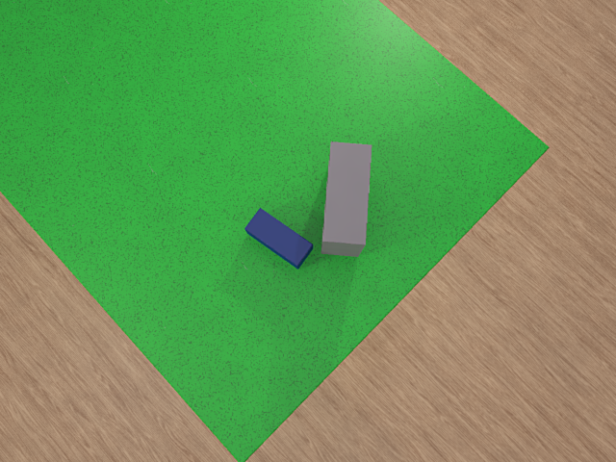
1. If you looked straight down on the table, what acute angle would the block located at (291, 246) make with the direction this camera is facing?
54°.
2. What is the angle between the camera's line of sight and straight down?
12°.
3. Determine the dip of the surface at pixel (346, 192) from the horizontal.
0°.
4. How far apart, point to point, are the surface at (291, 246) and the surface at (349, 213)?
11.6 centimetres.
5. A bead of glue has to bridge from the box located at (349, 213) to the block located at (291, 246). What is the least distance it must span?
1.4 centimetres.
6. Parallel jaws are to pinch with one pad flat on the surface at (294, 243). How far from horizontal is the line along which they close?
90°.
